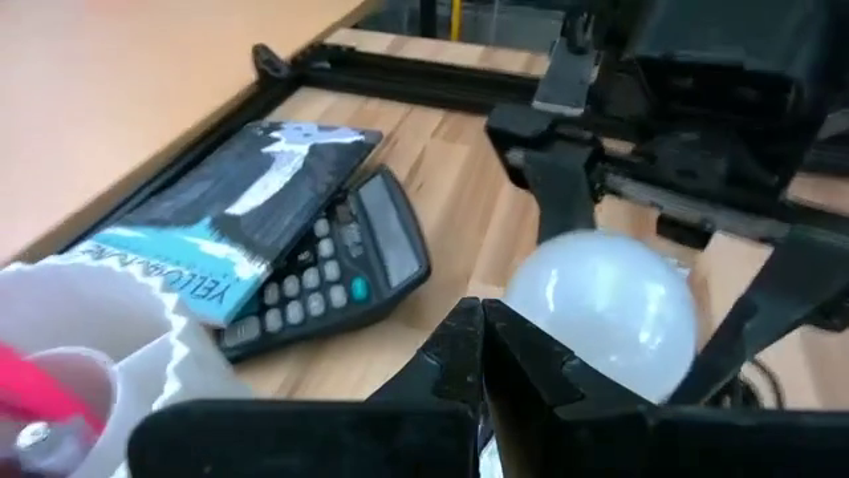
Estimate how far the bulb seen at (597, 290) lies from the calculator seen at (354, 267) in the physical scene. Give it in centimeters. Approx. 18.5 cm.
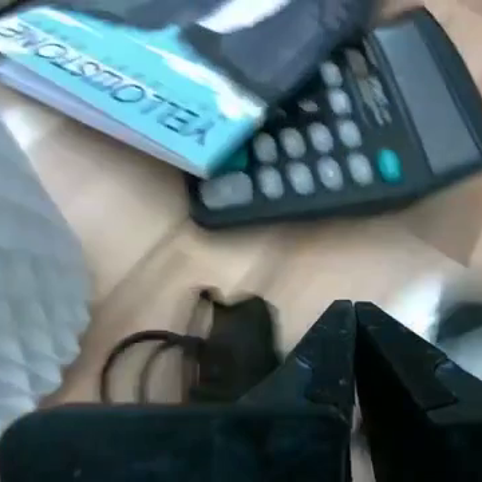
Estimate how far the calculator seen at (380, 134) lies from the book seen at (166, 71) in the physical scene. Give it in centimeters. Approx. 10.8 cm.
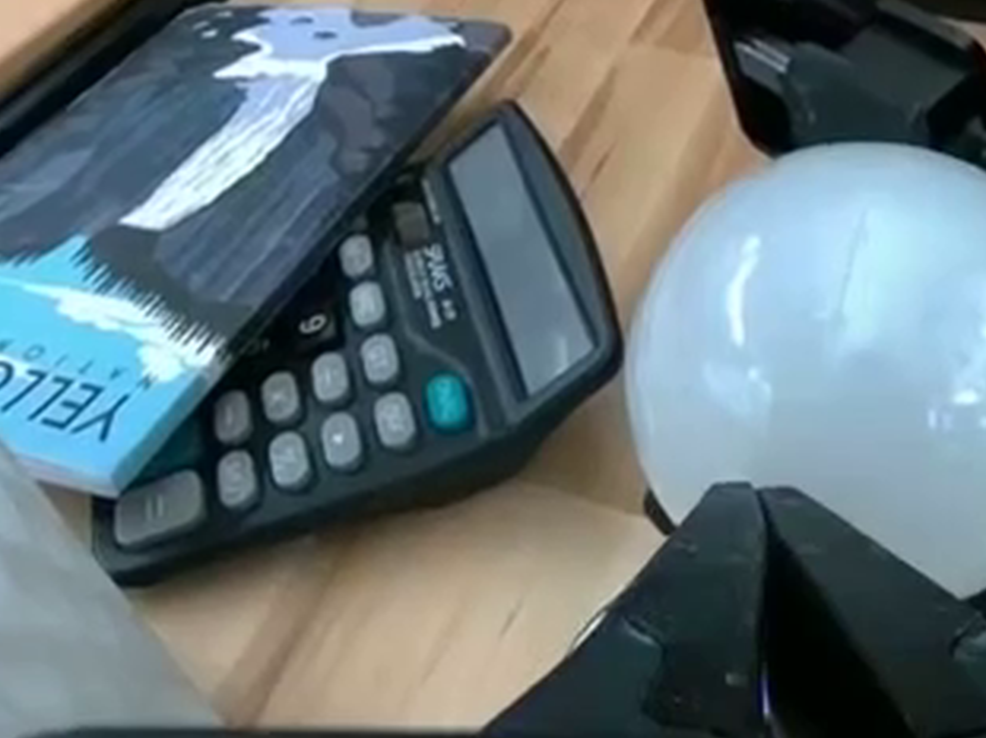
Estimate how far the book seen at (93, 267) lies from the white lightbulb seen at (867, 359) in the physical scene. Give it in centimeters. Approx. 25.8 cm.
